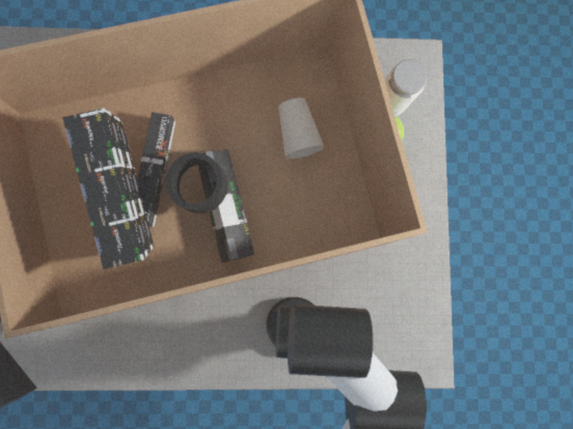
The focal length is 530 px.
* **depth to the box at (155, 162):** 92.3 centimeters
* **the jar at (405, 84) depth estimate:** 89.6 centimeters
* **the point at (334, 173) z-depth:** 99.4 centimeters
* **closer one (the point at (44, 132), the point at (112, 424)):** the point at (44, 132)
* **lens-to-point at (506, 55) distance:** 200.8 centimeters
